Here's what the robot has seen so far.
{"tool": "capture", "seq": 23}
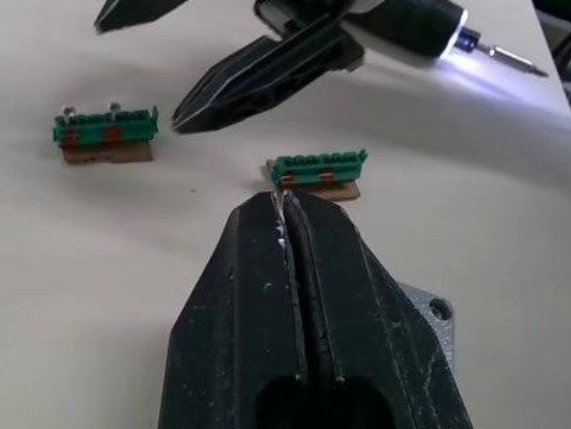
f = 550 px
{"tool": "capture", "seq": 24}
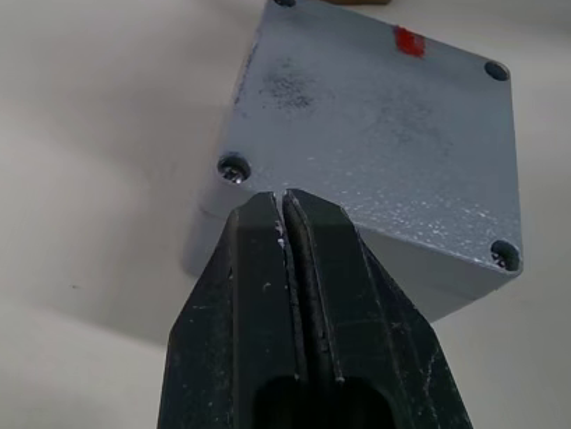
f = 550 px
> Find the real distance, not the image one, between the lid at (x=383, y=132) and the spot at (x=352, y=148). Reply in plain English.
Between the lid at (x=383, y=132) and the spot at (x=352, y=148), the distance is 1.1 centimetres.
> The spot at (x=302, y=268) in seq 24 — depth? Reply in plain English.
The spot at (x=302, y=268) in seq 24 lies at roughly 7.3 centimetres from the camera.
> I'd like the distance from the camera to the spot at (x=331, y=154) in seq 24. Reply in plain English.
From where the picture was taken, the spot at (x=331, y=154) in seq 24 is about 13.4 centimetres away.
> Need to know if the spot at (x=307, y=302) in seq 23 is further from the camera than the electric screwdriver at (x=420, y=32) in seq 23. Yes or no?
No
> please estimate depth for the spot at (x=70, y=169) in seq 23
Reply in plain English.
The spot at (x=70, y=169) in seq 23 has a depth from the camera of 24.5 centimetres.
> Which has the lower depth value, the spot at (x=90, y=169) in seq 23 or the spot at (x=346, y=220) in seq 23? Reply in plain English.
Weighing the spot at (x=90, y=169) in seq 23 against the spot at (x=346, y=220) in seq 23 for camera distance, the nearer is the spot at (x=346, y=220) in seq 23.
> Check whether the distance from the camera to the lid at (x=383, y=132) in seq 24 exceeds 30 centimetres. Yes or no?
No
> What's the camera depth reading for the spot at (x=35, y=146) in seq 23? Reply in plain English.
The distance between the lens and the spot at (x=35, y=146) in seq 23 is 24.9 centimetres.
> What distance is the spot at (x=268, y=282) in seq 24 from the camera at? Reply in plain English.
The photo places the spot at (x=268, y=282) in seq 24 at a depth of 6.9 centimetres.
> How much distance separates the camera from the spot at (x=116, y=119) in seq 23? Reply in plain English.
The z-distance from the camera to the spot at (x=116, y=119) in seq 23 is 24.8 centimetres.
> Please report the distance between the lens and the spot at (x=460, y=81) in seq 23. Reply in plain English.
The camera's distance to the spot at (x=460, y=81) in seq 23 comes out to 39.0 centimetres.
